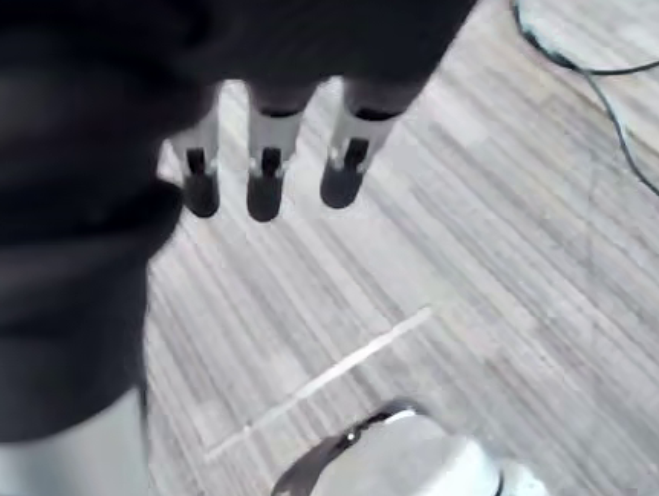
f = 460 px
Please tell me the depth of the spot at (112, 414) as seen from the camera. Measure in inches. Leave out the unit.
2.9
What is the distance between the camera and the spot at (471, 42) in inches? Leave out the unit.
29.7
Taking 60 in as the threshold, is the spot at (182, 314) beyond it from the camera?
No
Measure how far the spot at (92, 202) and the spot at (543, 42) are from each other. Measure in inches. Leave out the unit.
30.8
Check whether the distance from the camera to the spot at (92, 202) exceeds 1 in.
Yes
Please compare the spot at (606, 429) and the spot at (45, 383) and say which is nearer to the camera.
spot at (45, 383)
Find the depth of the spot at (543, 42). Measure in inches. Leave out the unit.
28.1
